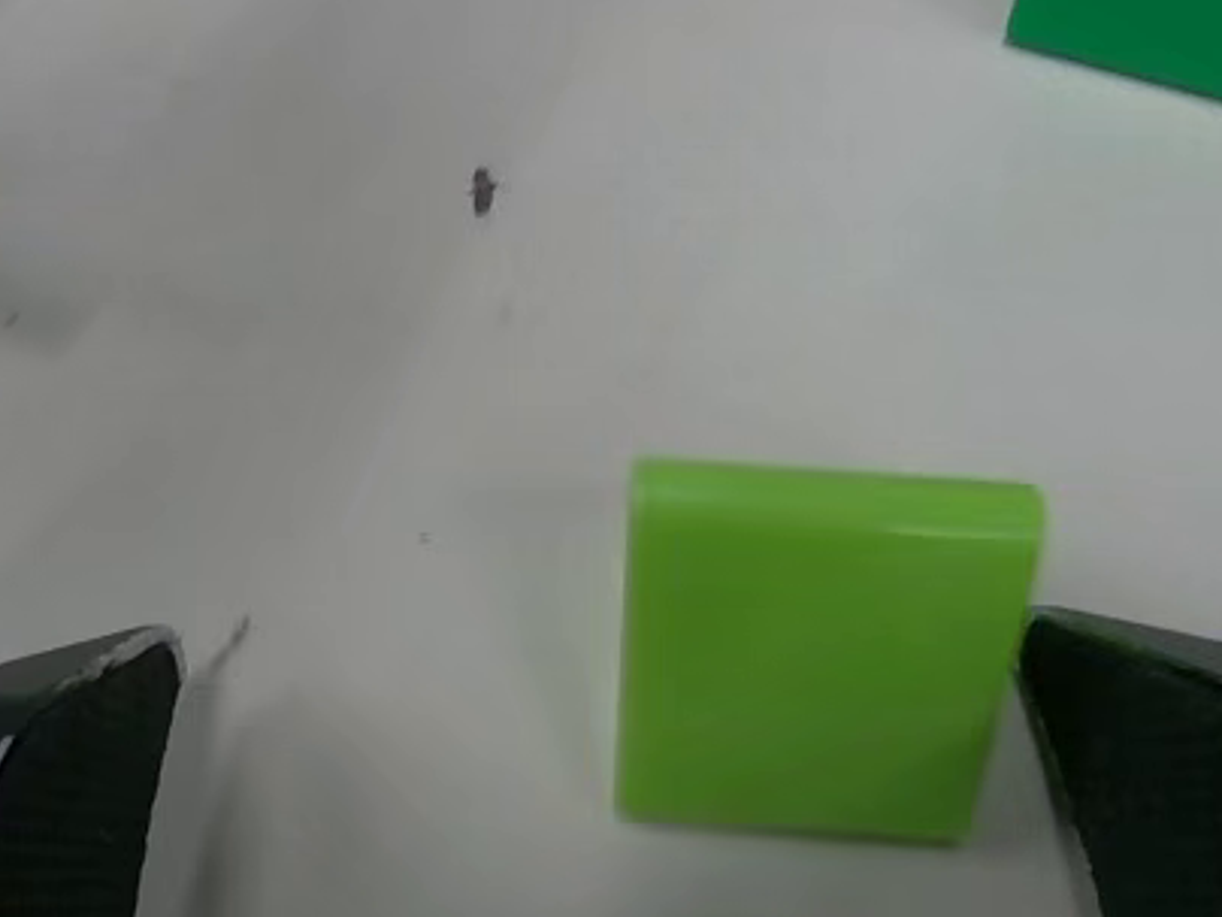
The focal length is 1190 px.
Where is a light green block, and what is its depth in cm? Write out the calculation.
Position in the image: (821, 649)
Opposite edges: (621, 639), (1013, 667)
Apparent span = sqrt((1013 - 621)^2 + (667 - 639)^2) = 393 px
Actual span: about 2.9 cm
Depth = focal length * actual span / apparent span = 1190 * 2.9 / 393 = 8.8 cm
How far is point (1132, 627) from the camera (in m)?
0.090
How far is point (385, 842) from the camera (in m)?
0.100
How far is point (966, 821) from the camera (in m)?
0.093
